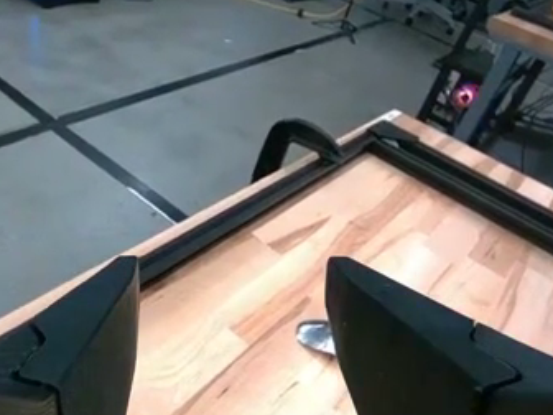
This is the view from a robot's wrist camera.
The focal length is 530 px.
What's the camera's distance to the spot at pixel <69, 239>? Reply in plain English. The spot at pixel <69, 239> sits 161.3 cm from the camera.
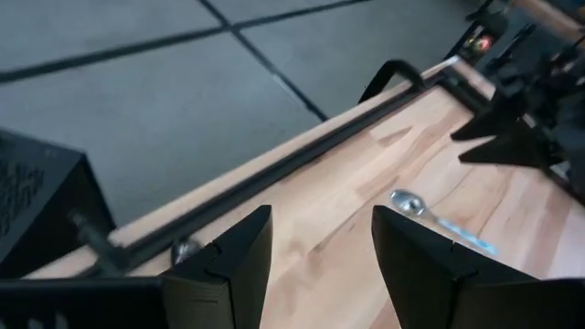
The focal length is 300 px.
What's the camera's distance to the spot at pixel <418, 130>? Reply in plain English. The spot at pixel <418, 130> sits 55.7 cm from the camera.
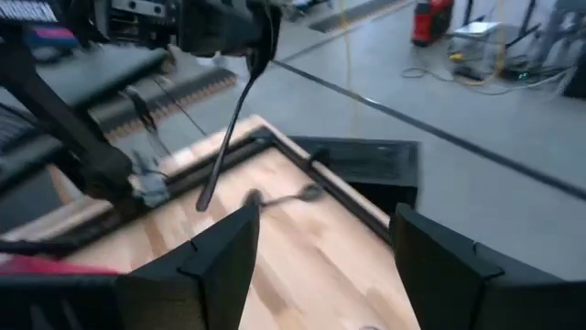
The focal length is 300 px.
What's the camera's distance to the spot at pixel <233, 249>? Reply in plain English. The spot at pixel <233, 249> sits 7.5 cm from the camera.
